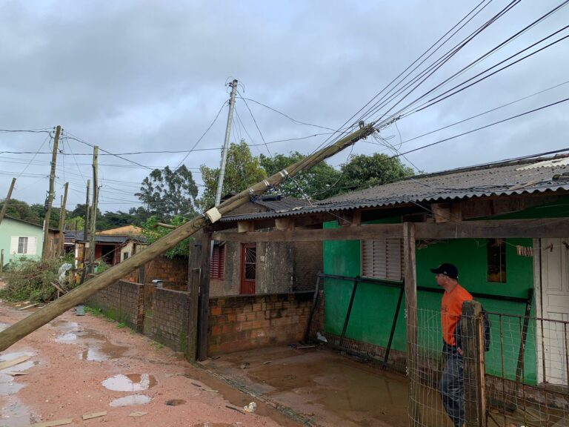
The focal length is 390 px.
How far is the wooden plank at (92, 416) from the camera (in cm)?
497.7
